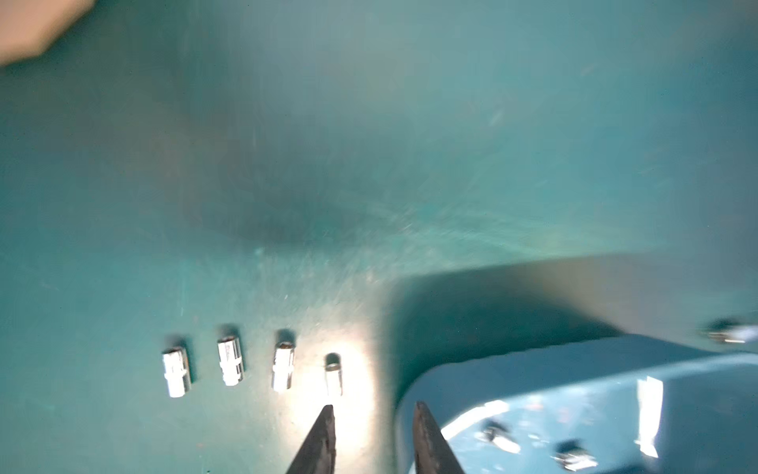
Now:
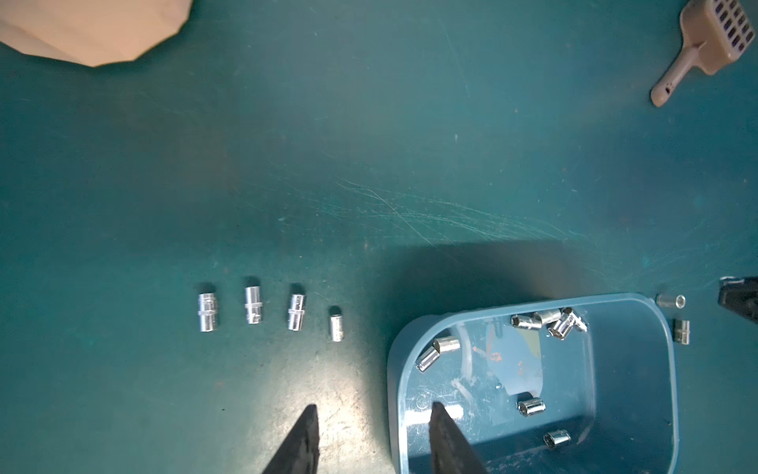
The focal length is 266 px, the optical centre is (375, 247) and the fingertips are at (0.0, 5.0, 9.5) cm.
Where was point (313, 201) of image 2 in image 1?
[299, 224]
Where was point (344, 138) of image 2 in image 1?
[337, 136]
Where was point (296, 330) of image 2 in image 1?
[284, 390]
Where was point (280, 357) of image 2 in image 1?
[267, 424]
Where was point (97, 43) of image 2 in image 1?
out of view
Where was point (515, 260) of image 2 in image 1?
[566, 284]
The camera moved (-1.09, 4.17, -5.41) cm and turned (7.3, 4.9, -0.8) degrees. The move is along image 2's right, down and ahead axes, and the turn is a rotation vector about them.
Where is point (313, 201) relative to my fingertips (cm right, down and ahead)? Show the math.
In image 1: (299, 224)
Lens distortion: small
Without the rotation = (299, 224) rotated by (-7.3, -4.9, 0.8) degrees = (274, 257)
Parallax in y = 257 − 201 = 56 px
Pixels from centre = 257 − 247 = 10 px
Depth = (focal length × move down − pixels from centre × move ahead) / parallax = (266 × 4.17 − 10 × (-5.41)) / 56 = (1109.22 − (-54.1)) / 56 = 1163.32 / 56 = 20.8 cm
Right of the camera ≈ -4.8 cm
Down from the camera ≈ -3.4 cm
Offset = (right, down, depth) − fingertips = (-4.8, -3.4, 20.8) − (0.0, 5.0, 9.5) = (-4.8, -8.4, 11.3) cm
Between the fingers? no
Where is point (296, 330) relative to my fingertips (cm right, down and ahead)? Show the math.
In image 1: (284, 390)
Lens distortion: small
Without the rotation = (284, 390) rotated by (-7.3, -4.9, 0.8) degrees = (246, 442)
Parallax in y = 442 − 330 = 112 px
Pixels from centre = 442 − 247 = 195 px
Depth = (focal length × move down − pixels from centre × move ahead) / parallax = (266 × 4.17 − 195 × (-5.41)) / 112 = (1109.22 − (-1054.95)) / 112 = 2164.17 / 112 = 19.3 cm
Right of the camera ≈ -5.7 cm
Down from the camera ≈ 5.6 cm
Offset = (right, down, depth) − fingertips = (-5.7, 5.6, 19.3) − (0.0, 5.0, 9.5) = (-5.7, 0.6, 9.8) cm
Between the fingers? no
